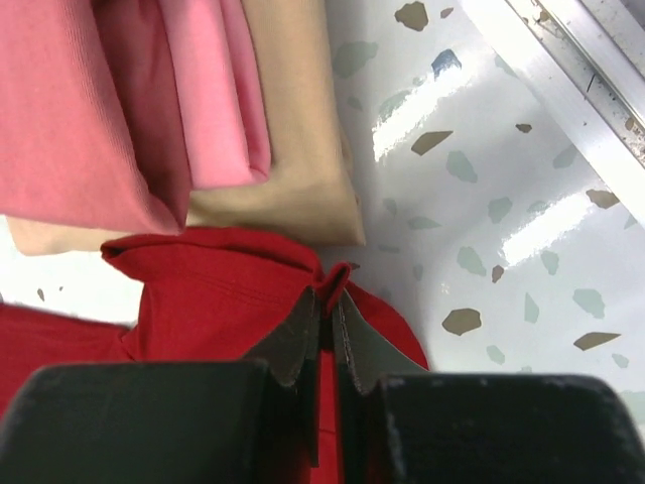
- the surface at (x=375, y=89) ↔ the surface at (x=10, y=274) distance: 29.8 cm
- camera-to-surface at (x=375, y=89) distance: 17.8 cm
- the surface at (x=488, y=167) distance from lens: 17.4 cm
